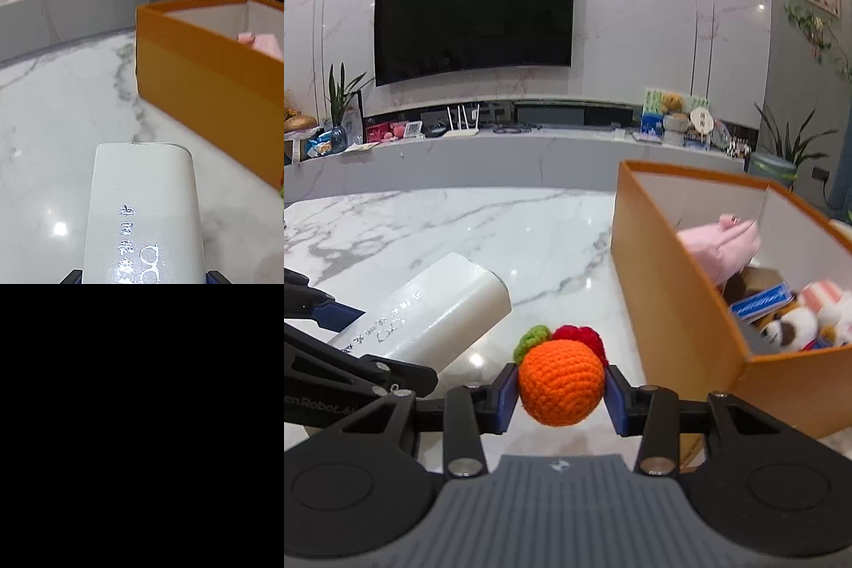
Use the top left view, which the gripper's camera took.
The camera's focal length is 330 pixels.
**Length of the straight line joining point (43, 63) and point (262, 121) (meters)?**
about 0.372 m

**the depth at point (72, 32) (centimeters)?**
about 171.5 cm

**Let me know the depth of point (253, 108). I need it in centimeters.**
about 27.6 cm

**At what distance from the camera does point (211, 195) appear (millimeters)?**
about 283 mm

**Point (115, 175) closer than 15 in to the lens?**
yes

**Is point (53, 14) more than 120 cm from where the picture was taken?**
yes

